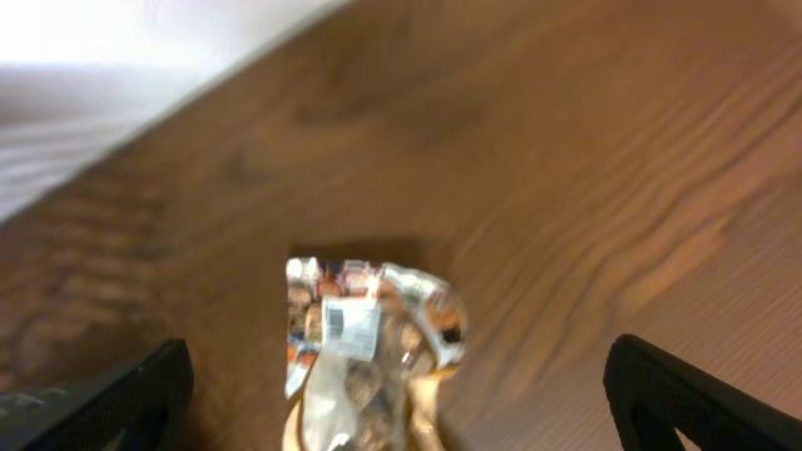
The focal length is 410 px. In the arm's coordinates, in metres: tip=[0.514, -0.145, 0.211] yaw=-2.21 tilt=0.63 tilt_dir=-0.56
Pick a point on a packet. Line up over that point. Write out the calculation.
Packet: at (377, 325)
Going straight down, the gripper lands at: (414, 330)
Error right in the image ≈ -0.025 m
Error up in the image ≈ 0.002 m
Image right, in the arm's axes = (cos(yaw), sin(yaw)) = (cos(-2.21), sin(-2.21)) = (-0.597, -0.803)
Image up, in the arm's axes = (-sin(yaw), cos(yaw)) = (0.803, -0.597)
Move = error right × image right + error up × image up = -0.025 × (-0.597, -0.803) + 0.002 × (0.803, -0.597) = (0.017, 0.019) m
New position = tip + move = (0.514, -0.145) + (0.017, 0.019) = (0.531, -0.126) m
Length of the move = √(0.017² + 0.019²) = 0.025 m
Lined up already (within 0.02 m)? 0.025 ≥ 0.02, so no
